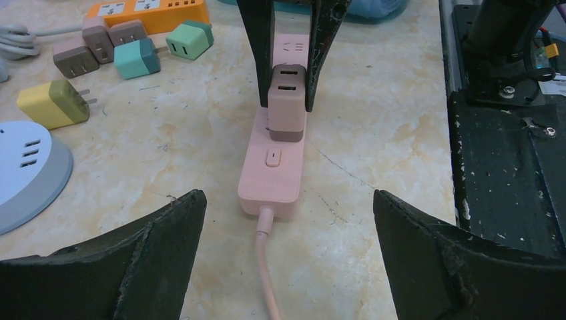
Q1. If you swept your gaze across the photo from one side edge to the other, which edge, right or left, should you start from to reach the white power strip located at 36,157 as late as possible? Return JSON.
A1. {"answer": "right"}

Q2. Which image direction, left or right, takes a centred tool away from the white power strip located at 36,157? Return JSON.
A2. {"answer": "right"}

